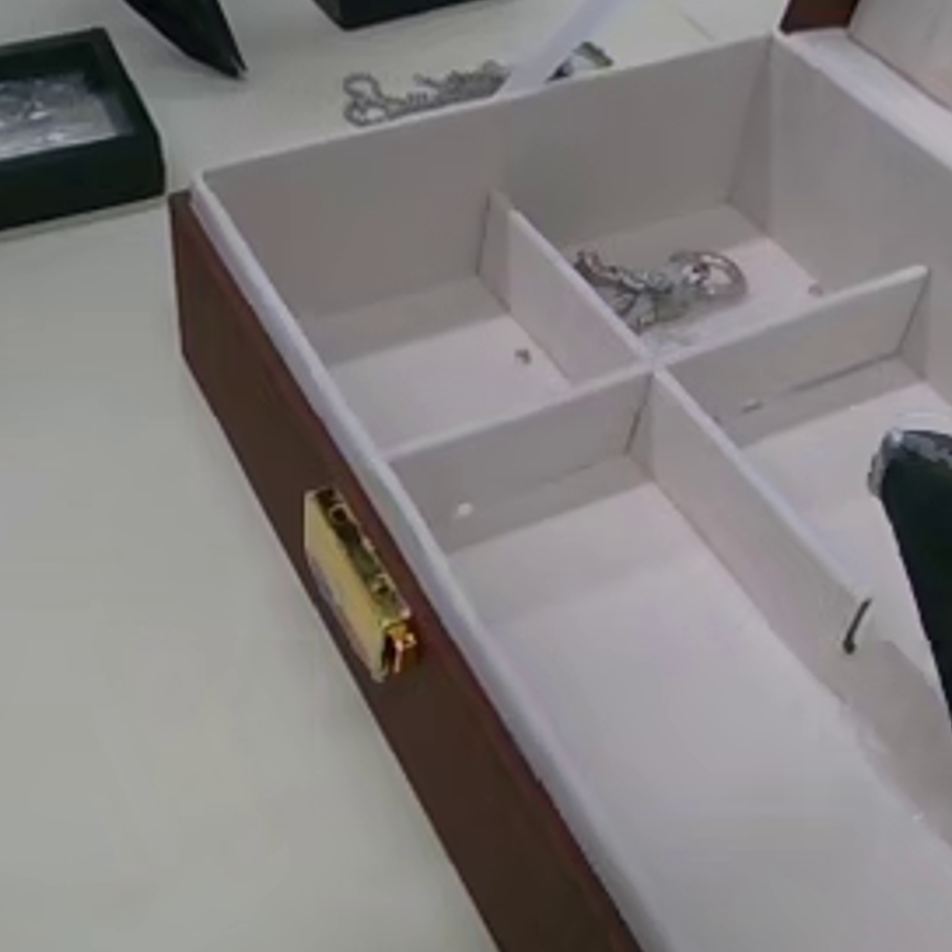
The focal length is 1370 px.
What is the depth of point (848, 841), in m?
0.240
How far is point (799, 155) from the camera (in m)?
0.350
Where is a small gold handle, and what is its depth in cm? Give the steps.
Location: (365, 603)
Opposite edges: (305, 500), (403, 666)
Size in the image = √((403 − 305)² + (666 − 500)²) = 193 px
Real size ≈ 3.5 cm
Depth = focal length × real size / size in the image = 1370 × 3.5 / 193 = 24.8 cm
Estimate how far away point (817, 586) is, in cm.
26.6
